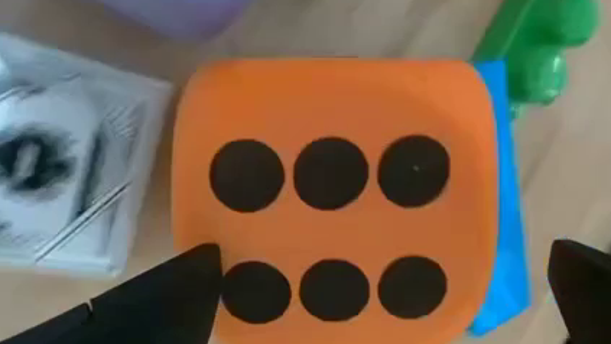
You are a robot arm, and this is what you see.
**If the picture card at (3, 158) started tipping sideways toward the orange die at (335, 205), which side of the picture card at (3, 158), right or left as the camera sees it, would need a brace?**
right

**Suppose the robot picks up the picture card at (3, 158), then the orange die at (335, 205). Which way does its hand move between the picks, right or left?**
right

